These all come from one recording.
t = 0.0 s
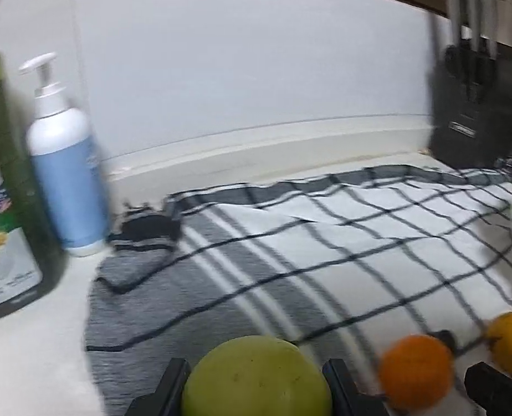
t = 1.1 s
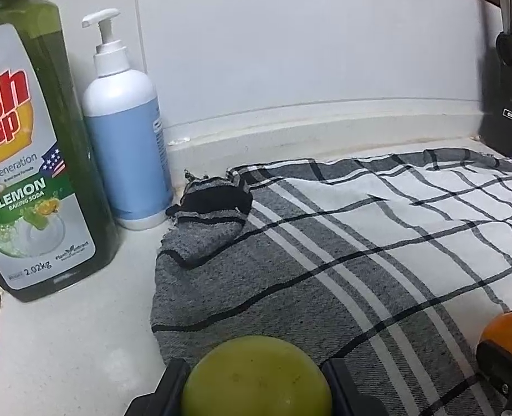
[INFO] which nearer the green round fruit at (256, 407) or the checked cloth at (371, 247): green round fruit
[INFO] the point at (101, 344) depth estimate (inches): 7.6
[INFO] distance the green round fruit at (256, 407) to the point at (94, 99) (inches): 9.2
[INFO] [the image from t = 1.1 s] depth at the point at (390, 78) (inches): 15.9
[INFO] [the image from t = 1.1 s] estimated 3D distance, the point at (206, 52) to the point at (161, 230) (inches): 6.9
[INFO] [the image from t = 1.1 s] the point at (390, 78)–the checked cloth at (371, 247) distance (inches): 10.4
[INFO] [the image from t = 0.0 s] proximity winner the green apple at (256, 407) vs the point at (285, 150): green apple at (256, 407)
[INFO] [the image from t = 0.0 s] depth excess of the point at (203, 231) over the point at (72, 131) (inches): 3.3
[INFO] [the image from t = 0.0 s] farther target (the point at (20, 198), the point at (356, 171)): point at (356, 171)
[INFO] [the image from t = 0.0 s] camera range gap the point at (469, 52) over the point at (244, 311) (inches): 6.0
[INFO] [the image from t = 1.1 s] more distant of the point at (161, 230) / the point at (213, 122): point at (213, 122)
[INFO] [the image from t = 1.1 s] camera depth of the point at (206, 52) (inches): 12.1
